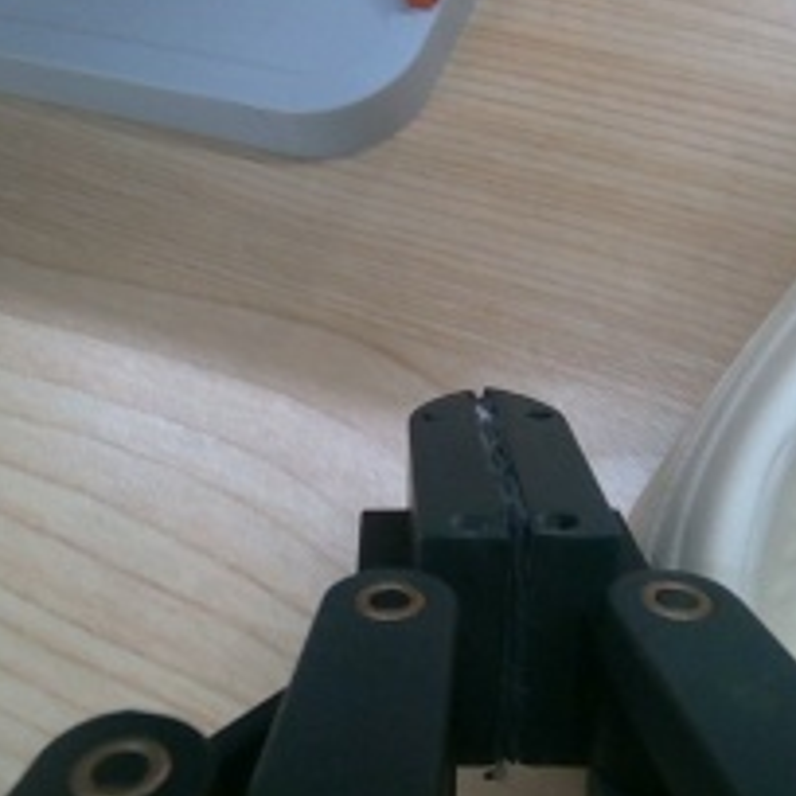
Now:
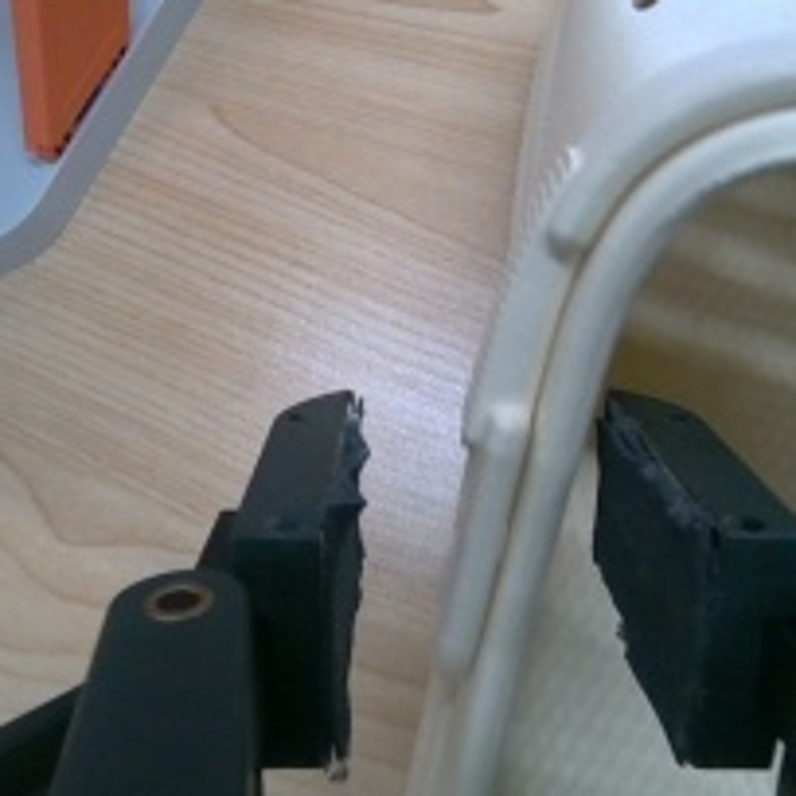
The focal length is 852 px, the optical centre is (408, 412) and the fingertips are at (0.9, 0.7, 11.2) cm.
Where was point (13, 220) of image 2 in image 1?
[387, 74]
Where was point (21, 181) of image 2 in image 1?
[389, 32]
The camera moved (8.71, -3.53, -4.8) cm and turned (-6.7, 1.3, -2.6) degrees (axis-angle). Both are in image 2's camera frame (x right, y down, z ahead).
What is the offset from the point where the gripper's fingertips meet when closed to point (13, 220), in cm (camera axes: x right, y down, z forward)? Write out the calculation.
In image 1: (387, 74)
Lens distortion: small
Without the rotation = (387, 74) rotated by (6.7, -1.3, 2.6) degrees = (384, -49)
Parallax in x = 384 - 13 = 371 px
Pixels from centre = 384 - 408 = -24 px
Depth = (focal length * move right - pixels from centre * move ahead) / parallax = (852 * 8.71 - (-24) * (-4.8)) / 371 = (7420.92 - 115.2) / 371 = 7305.72 / 371 = 19.7 cm
Right of the camera = (x - centre x) * depth / focal length = (13 - 408) * 19.7 / 852 = -9.1 cm
Down from the camera = (y - centre y) * depth / focal length = (220 - 412) * 19.7 / 852 = -4.4 cm
Offset = (right, down, depth) - fingertips = (-9.1, -4.4, 19.7) - (0.9, 0.7, 11.2) = (-10.0, -5.1, 8.5) cm
Between the fingers? no
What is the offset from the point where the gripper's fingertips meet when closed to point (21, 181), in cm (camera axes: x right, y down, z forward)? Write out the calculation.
In image 1: (389, 32)
Lens distortion: small
Without the rotation = (389, 32) rotated by (6.7, -1.3, 2.6) degrees = (389, -96)
Parallax in x = 389 - 21 = 368 px
Pixels from centre = 389 - 408 = -19 px
Depth = (focal length * move right - pixels from centre * move ahead) / parallax = (852 * 8.71 - (-19) * (-4.8)) / 368 = (7420.92 - 91.2) / 368 = 7329.72 / 368 = 19.9 cm
Right of the camera = (x - centre x) * depth / focal length = (21 - 408) * 19.9 / 852 = -9.0 cm
Down from the camera = (y - centre y) * depth / focal length = (181 - 412) * 19.9 / 852 = -5.4 cm
Offset = (right, down, depth) - fingertips = (-9.0, -5.4, 19.9) - (0.9, 0.7, 11.2) = (-9.9, -6.1, 8.7) cm
Between the fingers? no
